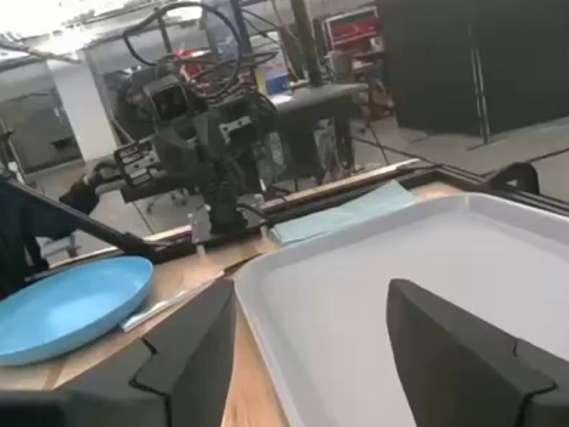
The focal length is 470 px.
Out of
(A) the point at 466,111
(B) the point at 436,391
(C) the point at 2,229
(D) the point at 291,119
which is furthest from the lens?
(A) the point at 466,111

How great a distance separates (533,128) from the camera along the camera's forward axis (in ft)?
13.934

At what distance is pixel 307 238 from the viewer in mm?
643

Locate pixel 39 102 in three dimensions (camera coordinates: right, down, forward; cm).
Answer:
(-226.6, -102.6, 421.7)

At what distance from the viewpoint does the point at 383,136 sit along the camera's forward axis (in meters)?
5.024

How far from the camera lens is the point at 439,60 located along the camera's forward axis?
4306mm

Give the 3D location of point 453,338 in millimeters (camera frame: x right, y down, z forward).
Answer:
(27, 20, 76)

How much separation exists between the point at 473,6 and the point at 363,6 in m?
1.298

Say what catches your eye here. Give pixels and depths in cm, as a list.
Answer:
- tray [482, 265]: 50.4 cm

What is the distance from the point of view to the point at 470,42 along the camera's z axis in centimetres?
397.4

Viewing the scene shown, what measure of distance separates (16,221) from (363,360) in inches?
24.78

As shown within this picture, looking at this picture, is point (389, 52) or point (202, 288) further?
point (389, 52)

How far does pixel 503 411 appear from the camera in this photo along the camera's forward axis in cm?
6.4

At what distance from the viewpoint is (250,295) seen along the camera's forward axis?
558mm

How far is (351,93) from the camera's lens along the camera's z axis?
137.5 cm

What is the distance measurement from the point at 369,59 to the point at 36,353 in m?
4.963

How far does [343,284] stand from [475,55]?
4042 mm

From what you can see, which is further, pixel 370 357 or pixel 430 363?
pixel 370 357
